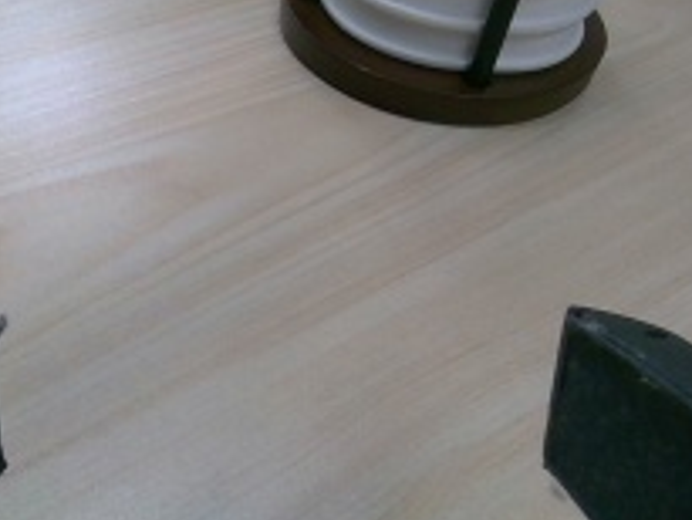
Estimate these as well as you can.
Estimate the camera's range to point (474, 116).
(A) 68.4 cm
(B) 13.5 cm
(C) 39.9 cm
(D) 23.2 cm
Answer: D
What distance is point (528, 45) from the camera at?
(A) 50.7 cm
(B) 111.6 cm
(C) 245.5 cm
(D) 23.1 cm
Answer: D
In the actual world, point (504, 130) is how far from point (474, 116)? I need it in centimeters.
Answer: 1.2 cm
